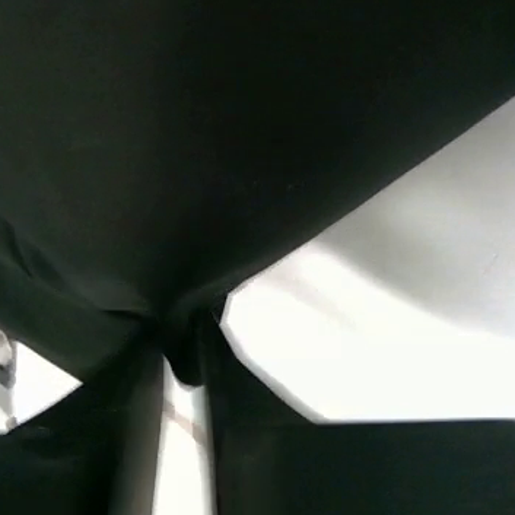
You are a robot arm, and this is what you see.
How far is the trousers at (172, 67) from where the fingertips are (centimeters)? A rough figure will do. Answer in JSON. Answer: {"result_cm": 6}
